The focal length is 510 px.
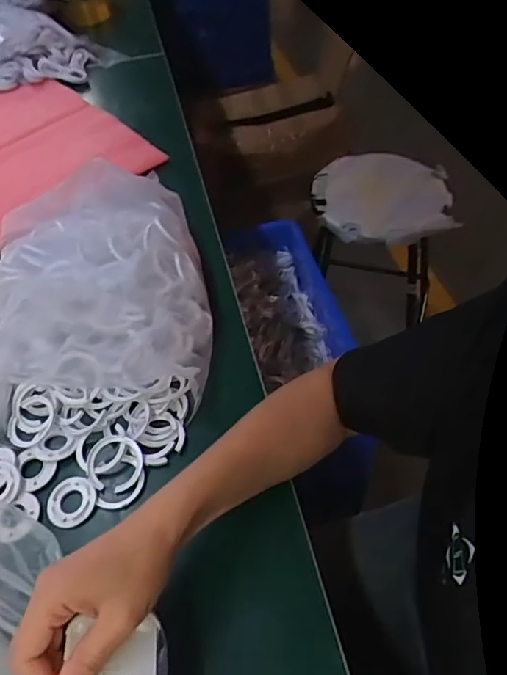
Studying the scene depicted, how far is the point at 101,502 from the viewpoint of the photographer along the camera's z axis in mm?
457

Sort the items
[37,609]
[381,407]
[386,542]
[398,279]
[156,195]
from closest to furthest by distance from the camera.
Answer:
[37,609] → [381,407] → [386,542] → [156,195] → [398,279]

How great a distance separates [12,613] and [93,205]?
1.407 ft

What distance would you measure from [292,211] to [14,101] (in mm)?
821

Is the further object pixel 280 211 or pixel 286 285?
pixel 280 211

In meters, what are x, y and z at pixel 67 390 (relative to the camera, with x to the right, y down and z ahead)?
(-0.181, 0.052, 0.493)

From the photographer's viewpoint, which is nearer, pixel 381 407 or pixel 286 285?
pixel 381 407

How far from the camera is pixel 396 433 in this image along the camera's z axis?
44.4 cm

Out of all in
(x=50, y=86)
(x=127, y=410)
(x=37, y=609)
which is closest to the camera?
(x=37, y=609)

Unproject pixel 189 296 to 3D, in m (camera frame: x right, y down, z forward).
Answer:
(-0.071, -0.046, 0.557)

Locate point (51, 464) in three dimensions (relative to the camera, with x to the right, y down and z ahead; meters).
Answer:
(-0.192, 0.120, 0.481)

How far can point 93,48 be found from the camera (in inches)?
39.54

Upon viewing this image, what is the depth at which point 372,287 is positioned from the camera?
159.1cm

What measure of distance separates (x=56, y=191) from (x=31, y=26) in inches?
22.92

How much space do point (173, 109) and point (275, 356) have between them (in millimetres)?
468

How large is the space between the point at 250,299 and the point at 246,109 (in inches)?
26.00

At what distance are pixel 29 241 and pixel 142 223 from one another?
0.149 metres

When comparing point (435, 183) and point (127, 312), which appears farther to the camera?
point (435, 183)

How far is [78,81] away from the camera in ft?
3.159

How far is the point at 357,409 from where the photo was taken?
443mm

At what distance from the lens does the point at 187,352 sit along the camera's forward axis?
0.522m

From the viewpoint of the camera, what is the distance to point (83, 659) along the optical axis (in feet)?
0.975

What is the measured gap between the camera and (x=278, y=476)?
0.419m
